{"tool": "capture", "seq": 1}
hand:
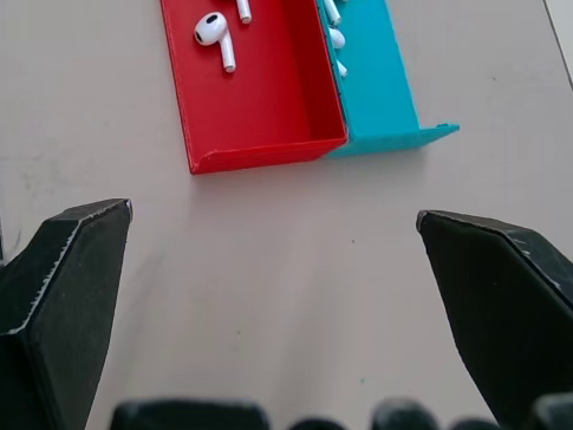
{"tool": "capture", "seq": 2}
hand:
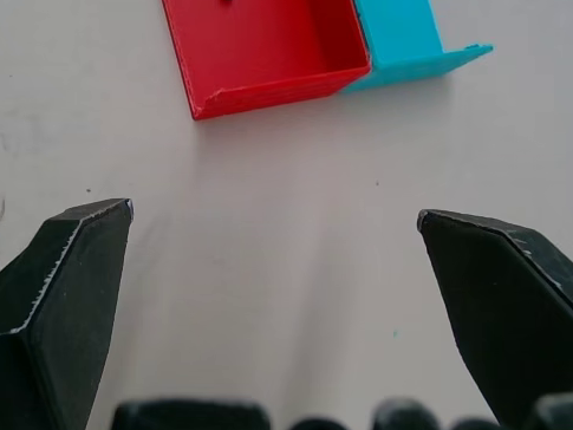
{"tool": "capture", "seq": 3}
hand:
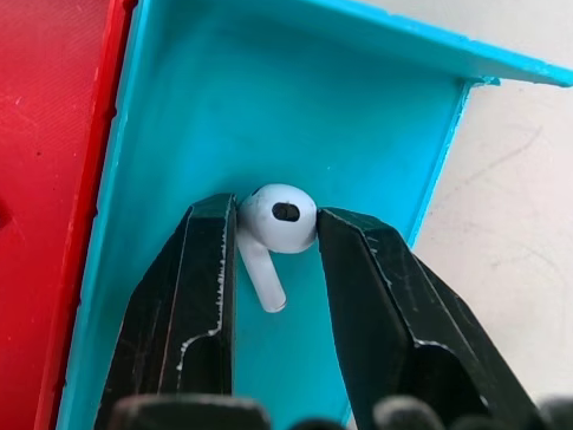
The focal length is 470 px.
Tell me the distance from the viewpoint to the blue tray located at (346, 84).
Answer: 101 mm
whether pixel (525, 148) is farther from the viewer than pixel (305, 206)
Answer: Yep
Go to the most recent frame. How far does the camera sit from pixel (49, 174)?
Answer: 92 mm
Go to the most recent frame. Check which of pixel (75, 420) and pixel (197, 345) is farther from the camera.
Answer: Pixel (75, 420)
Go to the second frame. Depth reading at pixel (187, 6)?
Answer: 194 mm
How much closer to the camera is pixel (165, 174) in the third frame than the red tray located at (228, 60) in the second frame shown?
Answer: 101 mm
